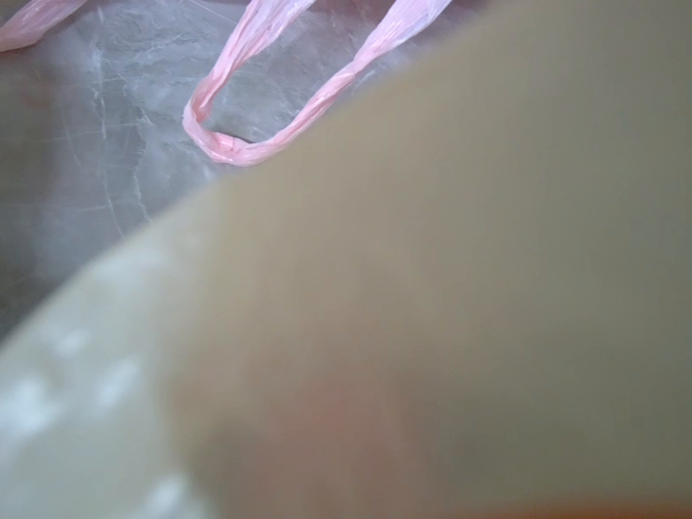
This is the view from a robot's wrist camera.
Depth of the point at (x=506, y=319) from the viewer?
It's roughly 149 millimeters from the lens.
Find the distance between the handle at (x=238, y=148) and the camera.
Its depth is about 165 millimeters.
Estimate the distance between the camera and the point at (x=233, y=371).
Around 136 millimeters.
Can you tell how far the point at (x=474, y=309) is from the camera?
Maybe 151 millimeters.
Is the point at (x=379, y=75) nearer to the camera than the point at (x=39, y=419), or the other way round?
Pretty sure it's the point at (x=39, y=419).
